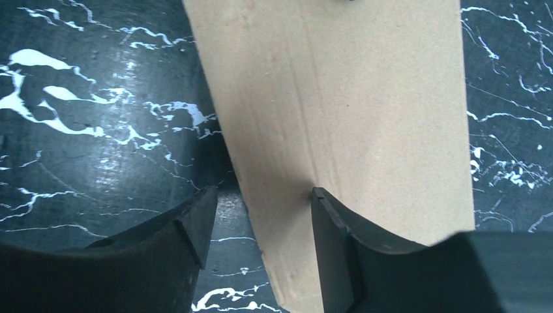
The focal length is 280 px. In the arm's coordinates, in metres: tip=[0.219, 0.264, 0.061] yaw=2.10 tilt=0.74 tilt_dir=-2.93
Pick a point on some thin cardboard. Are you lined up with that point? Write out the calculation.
Thin cardboard: at (334, 73)
Going straight down, the gripper lands at: (254, 183)
Error right in the image: about 0.042 m
Error up in the image: about 0.062 m
Image right, in the arm's axes = (cos(yaw), sin(yaw)) = (cos(2.10), sin(2.10)) = (-0.505, 0.863)
Image up, in the arm's axes = (-sin(yaw), cos(yaw)) = (-0.863, -0.505)
Move = error right * image right + error up * image up = 0.042 * (-0.505, 0.863) + 0.062 * (-0.863, -0.505) = (-0.075, 0.005) m
Goal = tip + move = (0.219, 0.264) + (-0.075, 0.005) = (0.144, 0.269) m
Distance to move = sqrt((-0.075)^2 + 0.005^2) = 0.075 m
Lined up (within 0.02 m)? 0.075 >= 0.02, so no
